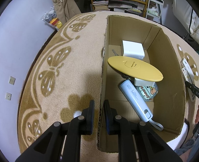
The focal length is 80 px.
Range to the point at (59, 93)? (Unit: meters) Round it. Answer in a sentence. The point at (59, 93) is at a depth of 0.20 meters.
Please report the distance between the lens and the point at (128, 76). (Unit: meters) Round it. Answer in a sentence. The camera sees the point at (128, 76) at a depth of 0.18 meters.
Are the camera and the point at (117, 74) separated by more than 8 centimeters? yes
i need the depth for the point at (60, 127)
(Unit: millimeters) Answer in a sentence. The depth of the point at (60, 127) is 59 millimeters.
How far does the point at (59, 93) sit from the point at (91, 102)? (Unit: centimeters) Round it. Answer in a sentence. From the point at (91, 102) to the point at (59, 93) it is 14 centimeters.
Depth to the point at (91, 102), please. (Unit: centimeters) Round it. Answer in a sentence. The distance between the lens and the point at (91, 102) is 10 centimeters.
